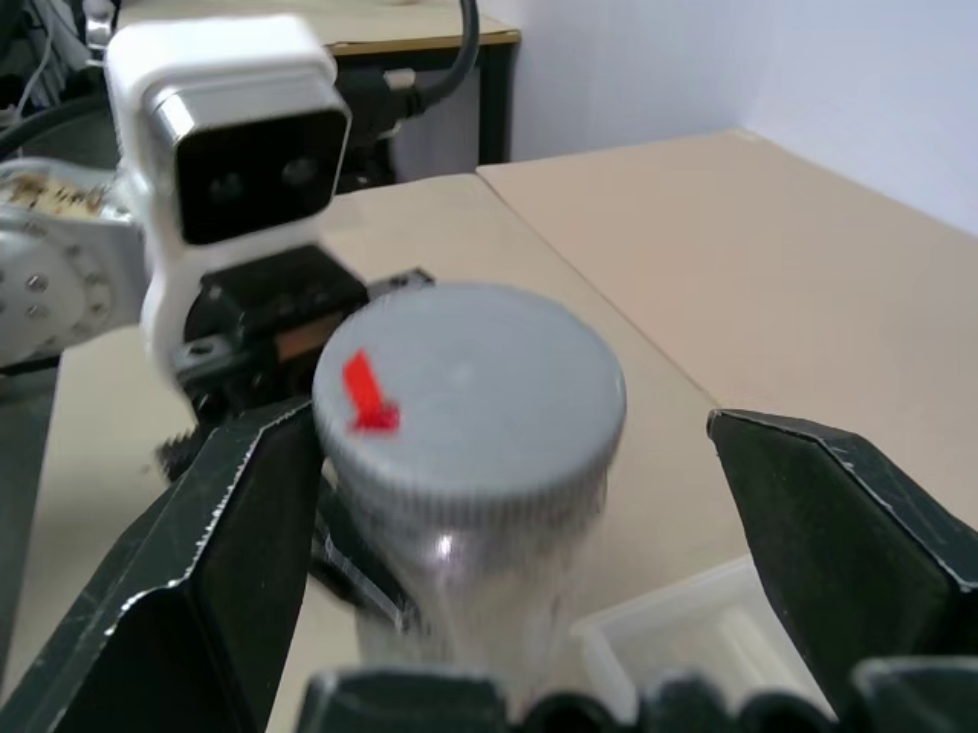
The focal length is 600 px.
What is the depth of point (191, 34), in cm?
12.6
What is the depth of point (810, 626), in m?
0.08
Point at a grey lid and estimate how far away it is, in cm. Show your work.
Pixel: (508, 390)
Edges: (315, 414), (623, 380)
Span in the image = √((623 − 315)² + (414 − 380)²) = 310 px
Real span ≈ 4.7 cm
Depth = focal length × real span ÷ span in the image = 600 × 4.7 ÷ 310 = 9.1 cm
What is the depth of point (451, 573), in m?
0.09
